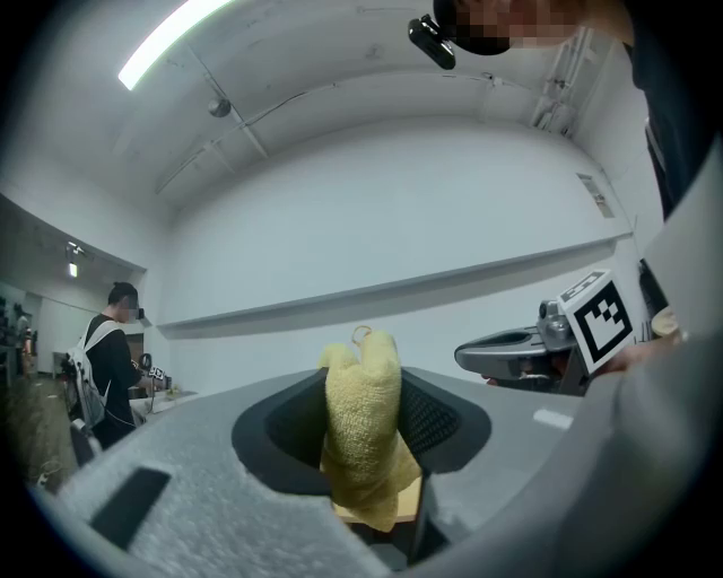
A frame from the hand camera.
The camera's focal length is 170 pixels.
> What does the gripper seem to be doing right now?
It's holding up a folded yellow cloth between its jaws.
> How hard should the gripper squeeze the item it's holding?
Gently but firmly, it's soft
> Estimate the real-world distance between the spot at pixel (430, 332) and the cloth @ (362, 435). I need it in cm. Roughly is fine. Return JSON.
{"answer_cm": 91}
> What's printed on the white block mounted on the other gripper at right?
It has a black and white square fiducial-style marker on it.
